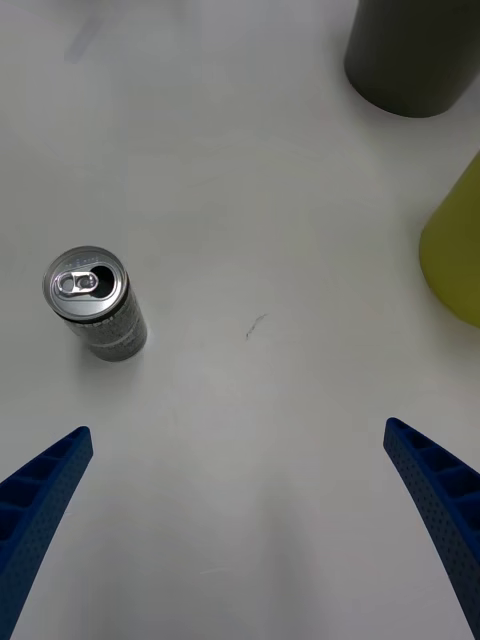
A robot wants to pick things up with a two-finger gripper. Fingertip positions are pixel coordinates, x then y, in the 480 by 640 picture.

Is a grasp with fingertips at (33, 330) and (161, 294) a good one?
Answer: Yes

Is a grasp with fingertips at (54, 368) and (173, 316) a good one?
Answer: No

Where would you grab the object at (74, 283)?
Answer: [[45, 325], [143, 277]]

